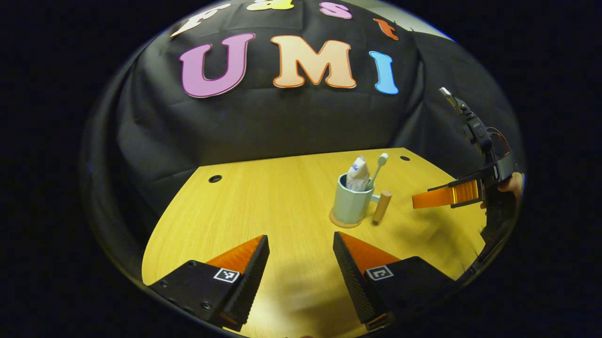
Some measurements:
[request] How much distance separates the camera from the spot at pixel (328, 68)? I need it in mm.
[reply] about 440 mm
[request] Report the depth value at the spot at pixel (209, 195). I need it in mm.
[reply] about 393 mm
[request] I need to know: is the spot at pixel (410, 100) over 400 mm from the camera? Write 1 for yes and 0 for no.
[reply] 1
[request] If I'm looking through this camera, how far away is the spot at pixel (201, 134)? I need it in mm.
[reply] about 475 mm
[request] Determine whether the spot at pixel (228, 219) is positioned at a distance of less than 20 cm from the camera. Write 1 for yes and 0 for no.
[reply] 0
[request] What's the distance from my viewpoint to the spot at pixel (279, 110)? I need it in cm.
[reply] about 50.9 cm
